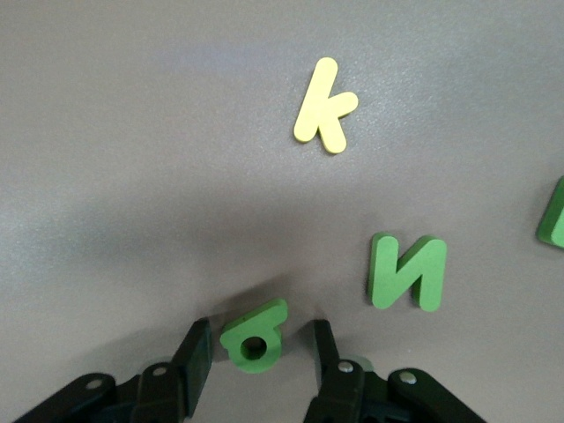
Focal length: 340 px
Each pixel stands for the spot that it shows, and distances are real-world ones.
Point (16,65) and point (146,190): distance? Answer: approximately 73 millimetres
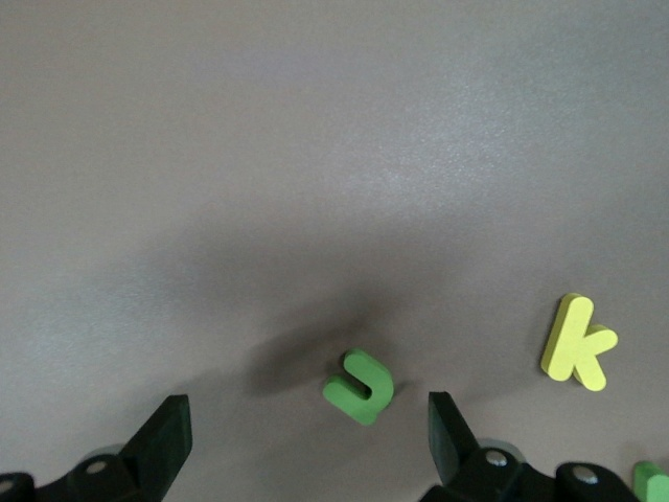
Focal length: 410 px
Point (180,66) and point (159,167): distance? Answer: approximately 41 millimetres
